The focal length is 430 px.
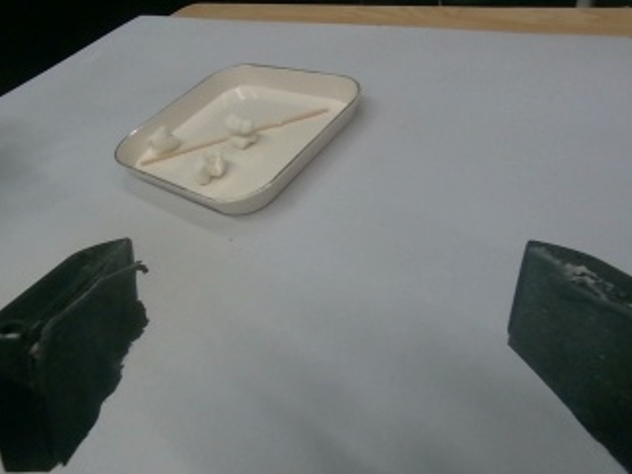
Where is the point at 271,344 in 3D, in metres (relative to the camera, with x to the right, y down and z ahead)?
(-0.021, 0.050, 0.199)

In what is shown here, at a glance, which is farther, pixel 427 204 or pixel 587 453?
pixel 427 204

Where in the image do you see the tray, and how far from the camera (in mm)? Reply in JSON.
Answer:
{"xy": [243, 204], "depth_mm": 251}

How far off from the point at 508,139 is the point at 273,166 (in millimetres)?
147

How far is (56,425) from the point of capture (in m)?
0.058

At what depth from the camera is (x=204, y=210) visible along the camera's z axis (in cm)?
27.5

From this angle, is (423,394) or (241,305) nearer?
(423,394)

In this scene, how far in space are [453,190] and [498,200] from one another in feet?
0.078

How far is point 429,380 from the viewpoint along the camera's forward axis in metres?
0.176

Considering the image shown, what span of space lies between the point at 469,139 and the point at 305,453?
20.7cm

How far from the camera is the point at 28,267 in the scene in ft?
0.879

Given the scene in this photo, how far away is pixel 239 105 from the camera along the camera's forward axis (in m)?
0.361

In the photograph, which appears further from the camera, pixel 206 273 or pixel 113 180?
pixel 113 180

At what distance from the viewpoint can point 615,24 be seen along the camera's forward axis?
14.41 inches

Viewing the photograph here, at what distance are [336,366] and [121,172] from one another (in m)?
0.239

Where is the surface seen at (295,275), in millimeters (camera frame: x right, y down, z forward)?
(-11, 20, 225)

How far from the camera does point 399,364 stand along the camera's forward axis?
0.182 meters

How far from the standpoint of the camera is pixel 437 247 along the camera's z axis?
0.221 m
